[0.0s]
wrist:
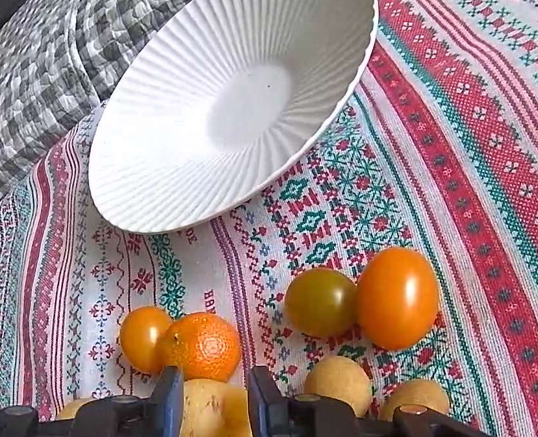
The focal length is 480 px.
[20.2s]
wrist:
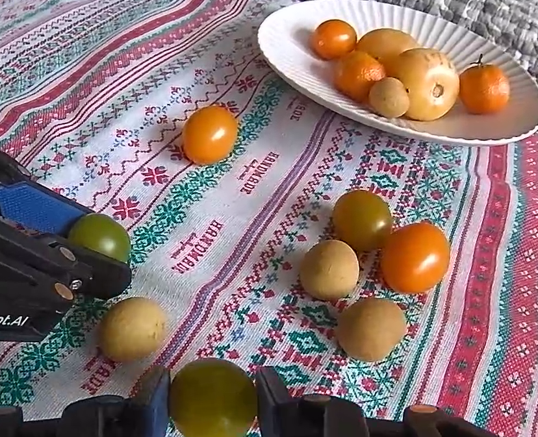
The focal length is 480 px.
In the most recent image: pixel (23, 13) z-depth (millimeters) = 457
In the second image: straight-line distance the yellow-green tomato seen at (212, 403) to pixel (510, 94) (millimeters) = 317
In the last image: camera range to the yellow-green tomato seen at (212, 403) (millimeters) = 128
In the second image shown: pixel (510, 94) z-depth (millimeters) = 325
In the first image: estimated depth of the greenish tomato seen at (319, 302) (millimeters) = 190
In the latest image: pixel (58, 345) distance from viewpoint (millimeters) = 188
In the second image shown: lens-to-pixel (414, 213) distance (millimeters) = 268
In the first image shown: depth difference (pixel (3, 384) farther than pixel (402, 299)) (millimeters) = 164
